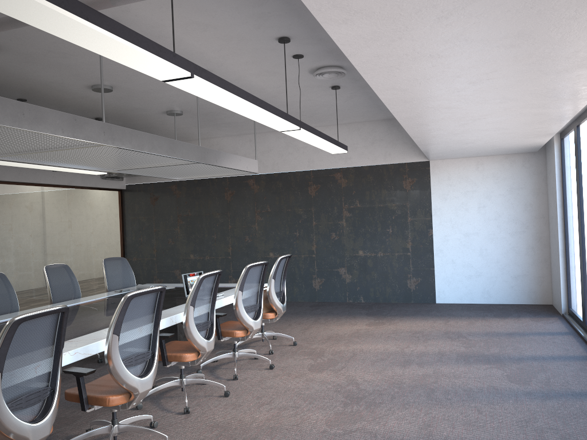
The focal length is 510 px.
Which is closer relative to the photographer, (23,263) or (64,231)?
(23,263)

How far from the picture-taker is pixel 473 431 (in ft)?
12.0

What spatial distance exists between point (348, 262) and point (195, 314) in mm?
5380

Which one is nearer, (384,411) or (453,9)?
(453,9)

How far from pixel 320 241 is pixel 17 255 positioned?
5.32 m

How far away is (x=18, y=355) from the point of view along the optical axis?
2.73 metres

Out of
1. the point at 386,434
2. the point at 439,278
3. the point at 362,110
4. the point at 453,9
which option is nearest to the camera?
the point at 453,9

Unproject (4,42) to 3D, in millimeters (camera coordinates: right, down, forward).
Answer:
(-2677, -1651, 4715)

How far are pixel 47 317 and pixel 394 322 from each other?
18.5ft

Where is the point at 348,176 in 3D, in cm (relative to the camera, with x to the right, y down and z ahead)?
(103, -82, 954)

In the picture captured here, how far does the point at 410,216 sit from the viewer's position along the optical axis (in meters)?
9.17

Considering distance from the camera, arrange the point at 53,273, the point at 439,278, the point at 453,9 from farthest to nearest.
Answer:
the point at 439,278, the point at 53,273, the point at 453,9

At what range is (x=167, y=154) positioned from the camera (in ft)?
17.2

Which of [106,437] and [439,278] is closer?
[106,437]

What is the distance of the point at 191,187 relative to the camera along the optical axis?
420 inches

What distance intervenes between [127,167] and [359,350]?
3544 millimetres

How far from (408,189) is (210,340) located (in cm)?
567

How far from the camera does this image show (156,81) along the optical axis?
20.4ft

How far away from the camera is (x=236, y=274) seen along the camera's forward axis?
33.9ft

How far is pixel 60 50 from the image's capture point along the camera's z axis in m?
4.99

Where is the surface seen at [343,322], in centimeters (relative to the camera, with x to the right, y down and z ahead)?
(75, 156, 774)

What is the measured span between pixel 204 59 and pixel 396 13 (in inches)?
136

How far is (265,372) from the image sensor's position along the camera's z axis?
5.32 meters
